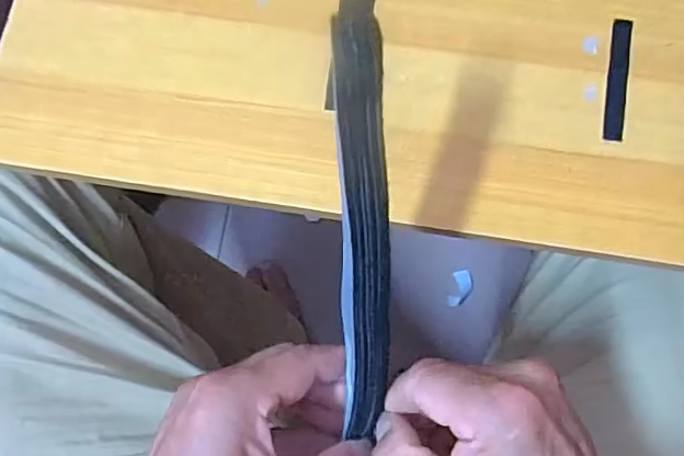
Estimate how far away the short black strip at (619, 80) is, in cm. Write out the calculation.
Opposite edges: (622, 19), (612, 141)
Physical span ≈ 6.5 cm
Apparent span = √((622 − 612)² + (141 − 19)²) = 122 px
Focal length ≈ 630 px
Distance from the camera = focal length × physical span ÷ apparent span = 630 × 6.5 ÷ 122 = 33.6 cm
